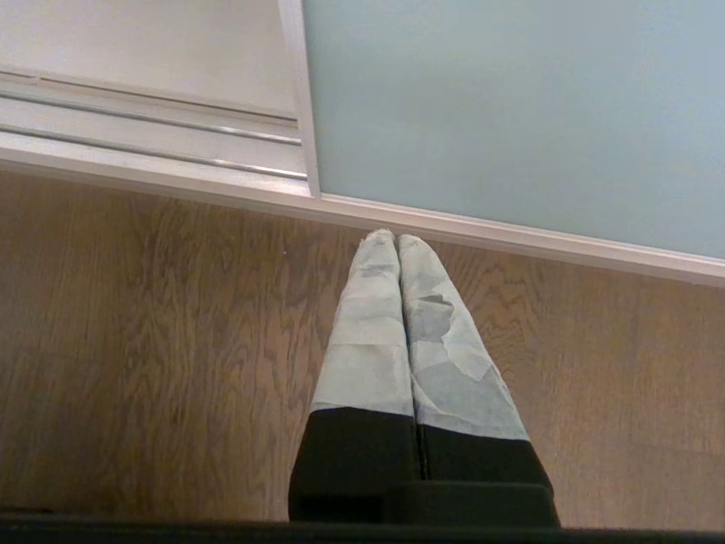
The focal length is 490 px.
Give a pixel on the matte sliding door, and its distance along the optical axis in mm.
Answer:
[542,114], 311 mm

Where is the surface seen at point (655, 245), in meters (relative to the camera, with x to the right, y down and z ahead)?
(0.344, -0.031, 0.573)

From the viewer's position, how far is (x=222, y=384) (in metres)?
0.626

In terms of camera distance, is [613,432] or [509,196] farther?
[613,432]

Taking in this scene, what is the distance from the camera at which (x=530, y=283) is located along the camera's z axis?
67.4 cm

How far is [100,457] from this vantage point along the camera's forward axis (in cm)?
60.2

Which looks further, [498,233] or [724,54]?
[498,233]

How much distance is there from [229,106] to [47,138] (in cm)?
22.7

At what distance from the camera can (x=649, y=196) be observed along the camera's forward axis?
42.4cm

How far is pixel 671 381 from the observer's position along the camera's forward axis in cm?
66.9

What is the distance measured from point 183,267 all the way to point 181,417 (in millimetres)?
195

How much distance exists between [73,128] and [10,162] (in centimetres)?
11.8

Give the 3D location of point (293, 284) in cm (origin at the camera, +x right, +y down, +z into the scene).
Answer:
(-9.3, 1.6, 64.9)

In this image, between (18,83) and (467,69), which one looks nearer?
(467,69)

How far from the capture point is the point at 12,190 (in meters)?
0.632

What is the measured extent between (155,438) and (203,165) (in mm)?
352

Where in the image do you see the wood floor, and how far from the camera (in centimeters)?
(51,341), 61.4 centimeters

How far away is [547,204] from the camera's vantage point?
0.484 meters

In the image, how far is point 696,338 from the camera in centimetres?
68.0
